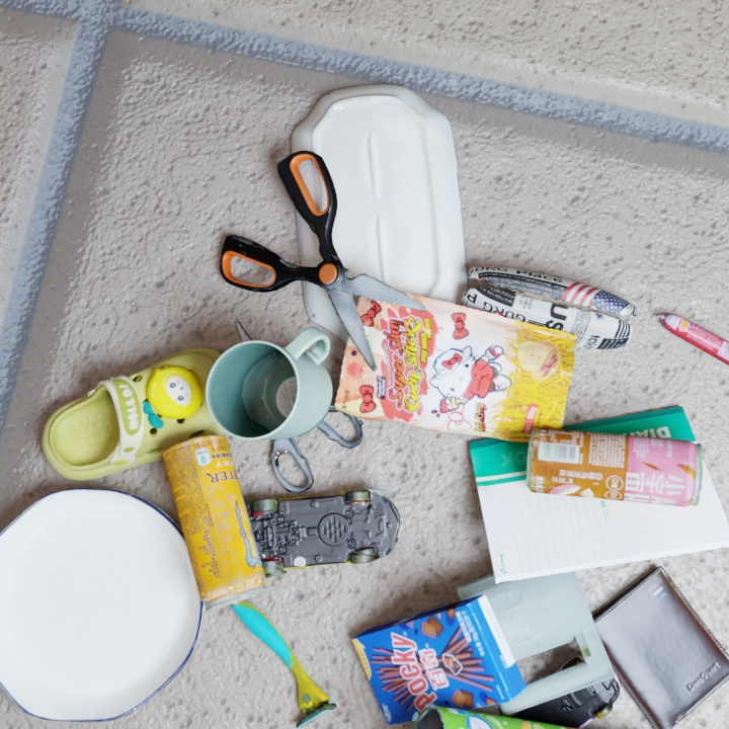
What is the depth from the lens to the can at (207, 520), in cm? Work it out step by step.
Opposite edges: (191, 437), (237, 601)
True span across the line of sight ~ 15.0 cm
Span in pixels = sqrt((237 - 191)**2 + (601 - 437)**2) = 170 px
Focal length ~ 930 px
Distance = focal length * true span / span in pixels = 930 * 15.0 / 170 = 82.1 cm
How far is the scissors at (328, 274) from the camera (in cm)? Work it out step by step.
Opposite edges: (221, 252), (376, 364)
True span across the line of sight ~ 17.6 cm
Span in pixels = sqrt((376 - 221)**2 + (364 - 252)**2) = 191 px
Distance = focal length * true span / span in pixels = 930 * 17.6 / 191 = 85.7 cm
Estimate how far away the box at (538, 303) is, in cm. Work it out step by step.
Opposite edges: (468, 277), (631, 331)
True span across the line of sight ~ 16.0 cm
Span in pixels = sqrt((631 - 468)**2 + (331 - 277)**2) = 172 px
Distance = focal length * true span / span in pixels = 930 * 16.0 / 172 = 86.5 cm
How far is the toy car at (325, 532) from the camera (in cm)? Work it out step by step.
Opposite edges: (255, 538), (400, 519)
True span across the line of sight ~ 13.4 cm
Span in pixels = sqrt((400 - 255)**2 + (538 - 519)**2) = 146 px
Distance = focal length * true span / span in pixels = 930 * 13.4 / 146 = 85.4 cm
